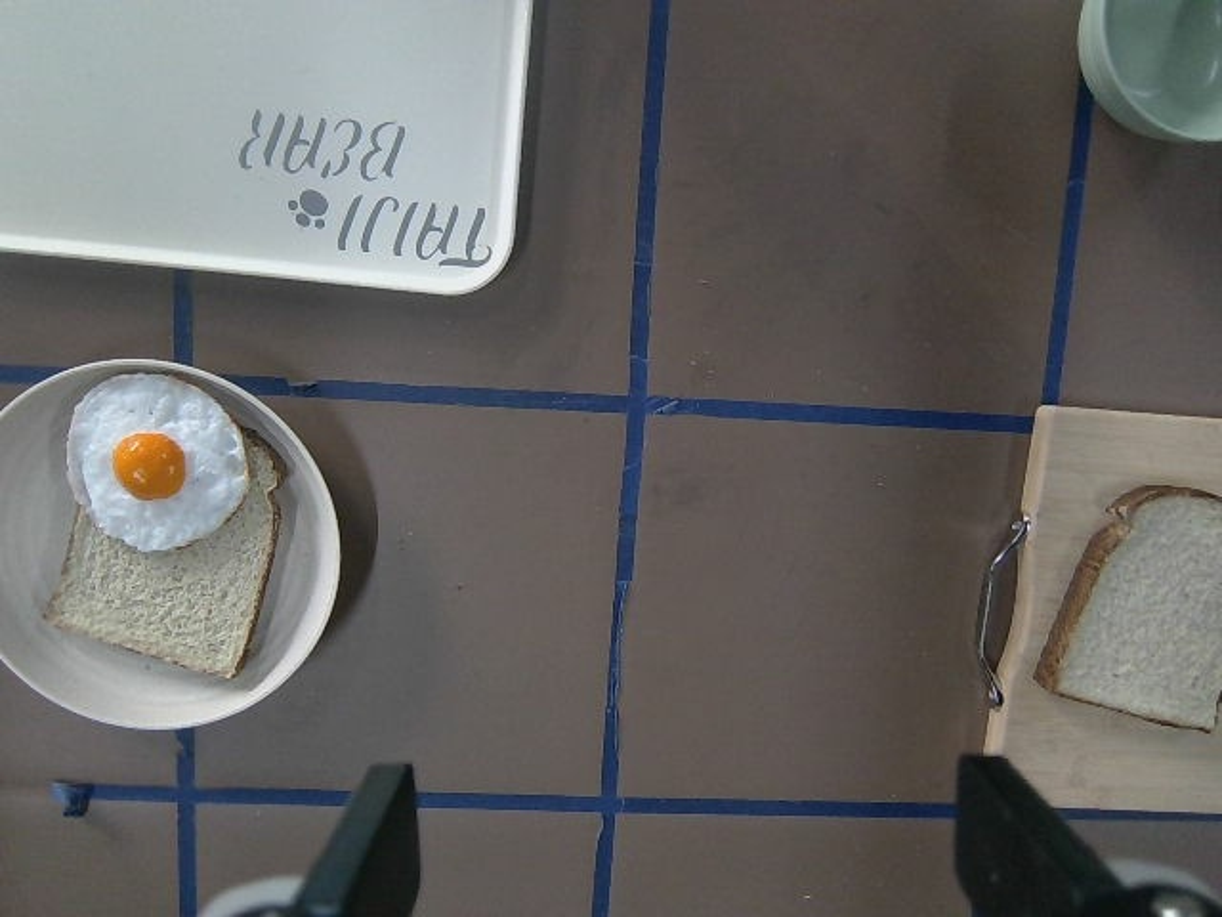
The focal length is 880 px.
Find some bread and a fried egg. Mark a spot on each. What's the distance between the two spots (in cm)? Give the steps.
Bread: pixel (1135, 639), depth ≈ 50.3 cm
Fried egg: pixel (159, 476), depth ≈ 44.4 cm
Gap across the image ≈ 53.4 cm
Depth gap = 50.3 - 44.4 = 5.9 cm
Total distance = √(gap across the image² + depth gap²) = √(53.4² + 5.9²) = 53.7 cm
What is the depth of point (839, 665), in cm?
51.7
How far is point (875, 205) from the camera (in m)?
0.479
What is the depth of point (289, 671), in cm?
46.7
